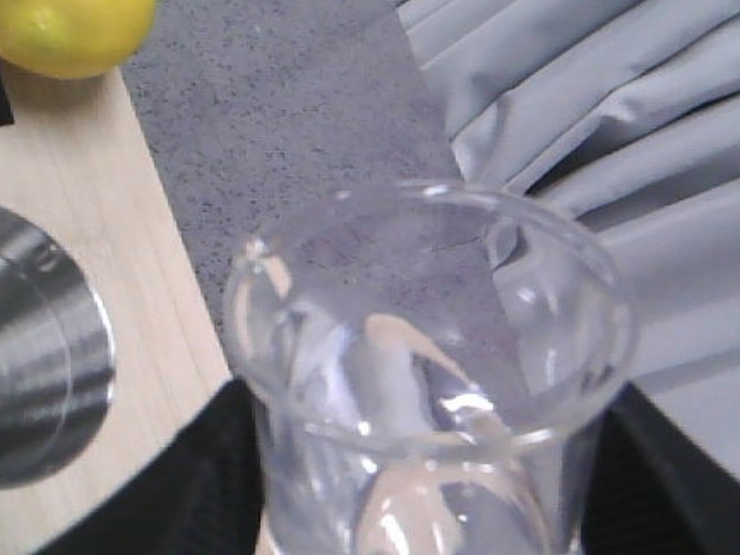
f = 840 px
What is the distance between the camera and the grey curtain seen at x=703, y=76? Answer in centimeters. around 52.7 cm
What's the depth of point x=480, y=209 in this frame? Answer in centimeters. around 11.7 cm
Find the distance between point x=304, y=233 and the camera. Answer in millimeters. around 117 mm
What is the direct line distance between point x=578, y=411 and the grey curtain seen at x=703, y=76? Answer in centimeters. around 49.2 cm
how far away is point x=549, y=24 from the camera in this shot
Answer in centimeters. around 59.4 cm
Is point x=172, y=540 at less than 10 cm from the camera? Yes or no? yes
